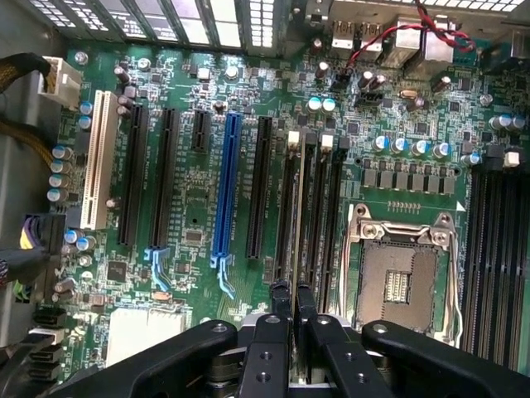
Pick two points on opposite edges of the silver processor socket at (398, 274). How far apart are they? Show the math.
Real size: about 6.2 cm
Endpoints: (360, 277), (456, 272)
Apparent size = sqrt((456 - 360)^2 + (277 - 272)^2) = 96 px
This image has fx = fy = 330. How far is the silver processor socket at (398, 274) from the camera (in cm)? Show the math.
Distance from the camera = focal length * real size / apparent size = 330 * 6.2 / 96 = 21.3 cm
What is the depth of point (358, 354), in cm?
8.6
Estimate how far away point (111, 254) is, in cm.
21.3
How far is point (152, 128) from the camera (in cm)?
21.5
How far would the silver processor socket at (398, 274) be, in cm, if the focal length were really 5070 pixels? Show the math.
Distance from the camera = focal length * real size / apparent size = 5070 * 6.2 / 96 = 327.4 cm
